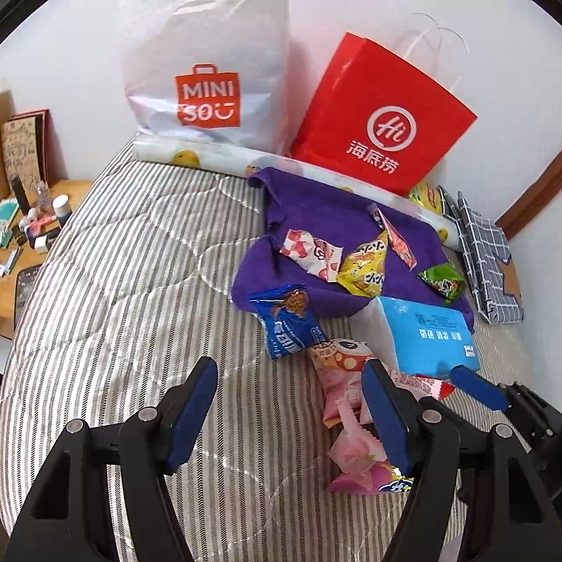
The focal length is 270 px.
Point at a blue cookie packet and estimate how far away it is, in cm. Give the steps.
Pixel: (286, 322)
Edges: (278, 288), (300, 351)
Size in the image = sqrt((300 - 278)**2 + (351 - 288)**2) = 67 px
True size ~ 5.8 cm
Depth = focal length * true size / size in the image = 270 * 5.8 / 67 = 23.4 cm
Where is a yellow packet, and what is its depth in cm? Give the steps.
Pixel: (365, 265)
Edges: (345, 258), (385, 265)
Size in the image = sqrt((385 - 345)**2 + (265 - 258)**2) = 41 px
True size ~ 4.7 cm
Depth = focal length * true size / size in the image = 270 * 4.7 / 41 = 31.0 cm
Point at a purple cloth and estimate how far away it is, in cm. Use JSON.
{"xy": [327, 225], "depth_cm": 37.4}
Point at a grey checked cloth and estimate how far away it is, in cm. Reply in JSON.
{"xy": [483, 259], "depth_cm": 43.5}
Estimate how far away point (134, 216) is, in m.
0.265
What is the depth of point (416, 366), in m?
0.217
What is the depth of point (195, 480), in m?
0.155
